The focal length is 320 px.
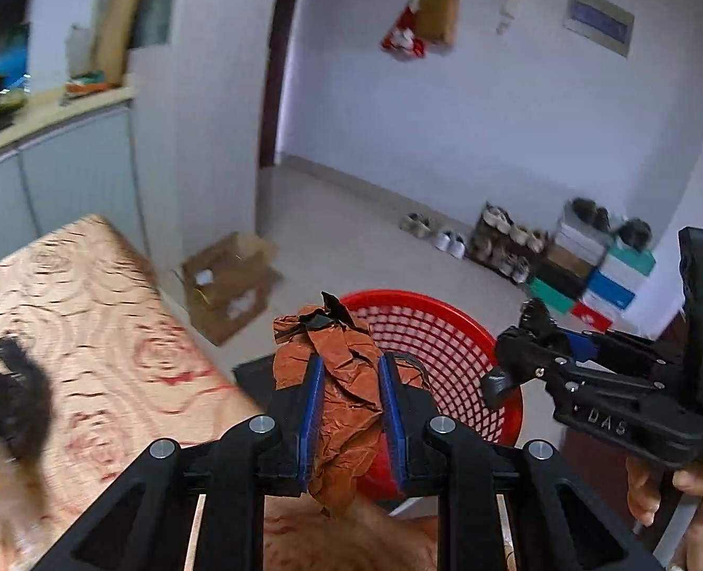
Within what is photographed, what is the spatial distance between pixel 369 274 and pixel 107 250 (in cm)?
122.8

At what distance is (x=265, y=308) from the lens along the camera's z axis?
117.3 centimetres

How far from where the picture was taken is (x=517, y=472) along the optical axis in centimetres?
6.2

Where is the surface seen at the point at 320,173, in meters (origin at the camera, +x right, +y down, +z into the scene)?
(-0.214, -0.792, 2.195)

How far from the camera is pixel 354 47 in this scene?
63.20 inches

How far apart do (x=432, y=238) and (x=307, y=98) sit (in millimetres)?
1281

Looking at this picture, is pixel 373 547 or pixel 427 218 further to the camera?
pixel 427 218

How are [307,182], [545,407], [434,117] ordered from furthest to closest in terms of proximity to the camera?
1. [307,182]
2. [434,117]
3. [545,407]

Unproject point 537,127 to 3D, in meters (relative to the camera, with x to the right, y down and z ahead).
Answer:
(0.982, -0.833, 1.358)

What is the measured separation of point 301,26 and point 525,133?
159.5cm

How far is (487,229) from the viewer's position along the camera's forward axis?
1600 millimetres

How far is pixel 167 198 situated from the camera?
817 millimetres

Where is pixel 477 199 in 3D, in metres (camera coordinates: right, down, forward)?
(0.737, -0.501, 1.756)

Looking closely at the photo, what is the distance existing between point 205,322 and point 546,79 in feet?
6.22

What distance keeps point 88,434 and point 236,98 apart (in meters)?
0.90

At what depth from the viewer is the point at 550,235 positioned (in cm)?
158.7

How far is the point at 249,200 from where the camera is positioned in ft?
3.49

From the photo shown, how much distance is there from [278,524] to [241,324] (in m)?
0.99

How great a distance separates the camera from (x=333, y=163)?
84.06 inches

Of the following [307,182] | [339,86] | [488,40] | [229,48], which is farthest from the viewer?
[307,182]

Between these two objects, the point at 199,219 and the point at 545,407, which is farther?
the point at 545,407

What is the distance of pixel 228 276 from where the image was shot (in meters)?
0.96

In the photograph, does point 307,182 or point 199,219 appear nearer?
point 199,219
